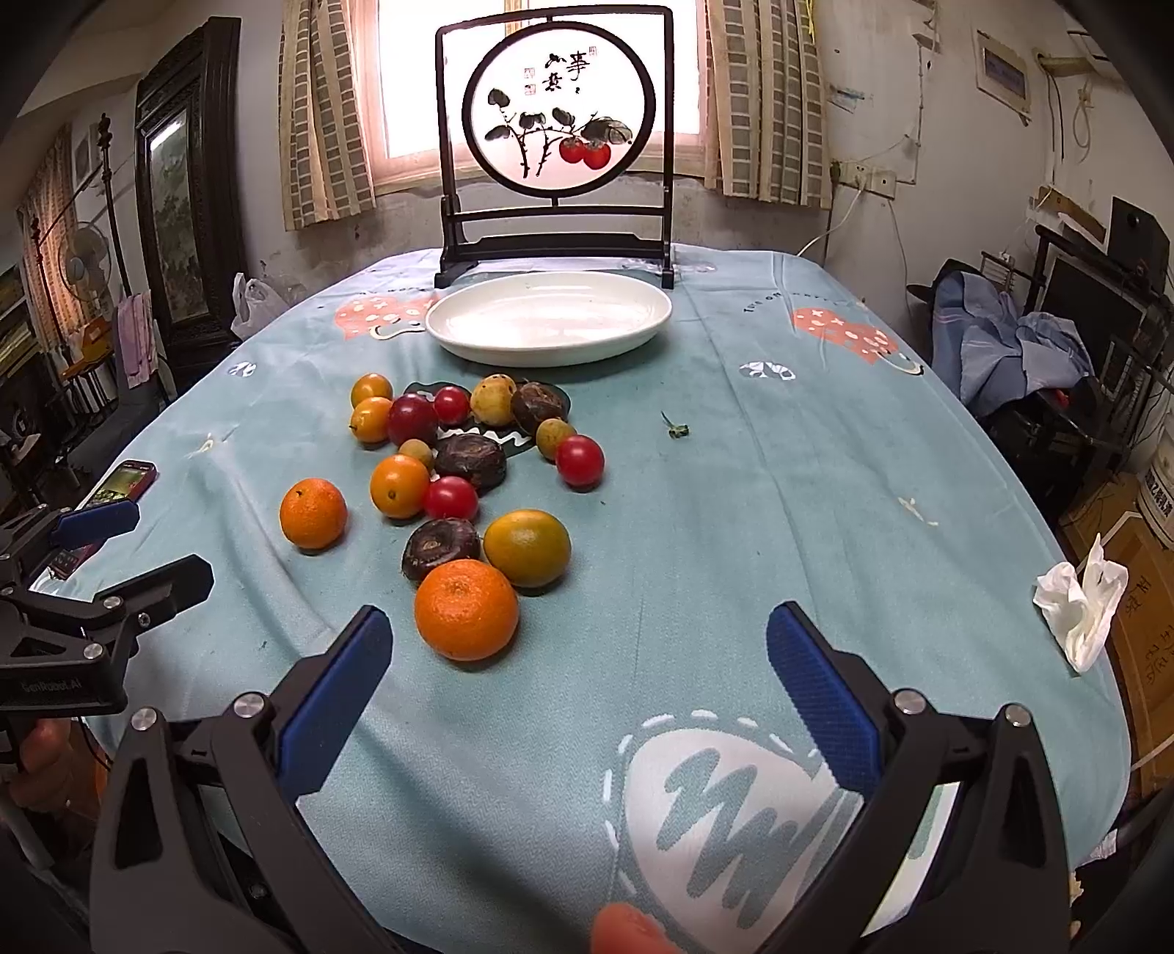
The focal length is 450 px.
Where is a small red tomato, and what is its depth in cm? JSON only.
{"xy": [577, 459], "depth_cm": 26.7}
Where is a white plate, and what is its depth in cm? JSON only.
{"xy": [540, 319], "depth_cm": 48.1}
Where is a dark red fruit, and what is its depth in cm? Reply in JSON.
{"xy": [596, 157], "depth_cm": 53.3}
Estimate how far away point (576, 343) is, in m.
0.35
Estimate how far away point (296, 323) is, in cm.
52.8
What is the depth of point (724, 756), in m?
0.14
